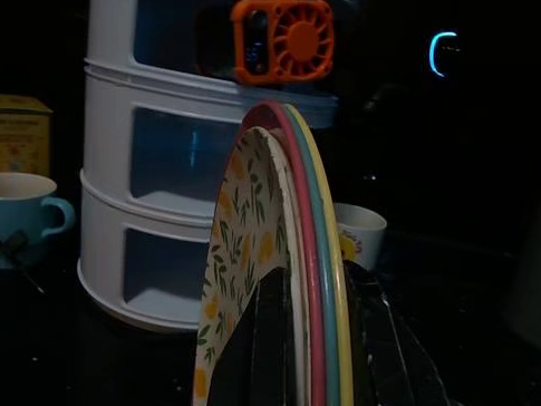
<question>What distance is the spot at pixel (230, 375) from the camera at? I need it in centimeters. No need to be exact. Digits only.</question>
<answer>7</answer>
<question>Give me the depth of the spot at pixel (105, 249). I need it in centimeters. No need to be exact. Digits only.</question>
<answer>41</answer>
<question>Estimate the extra distance from the camera to the blue mug located at (9, 213) compared with the spot at pixel (398, 405). I need it in centimeters. No need to be exact. Digits only.</question>
<answer>37</answer>
<question>Give me the range from the camera to the spot at pixel (199, 95). I need it in centimeters. No need to be exact. Digits only.</question>
<answer>34</answer>
<question>The blue mug located at (9, 213) and the spot at pixel (238, 2): distance? I need it in centimeters. No need to be exact. Digits only.</question>
<answer>30</answer>
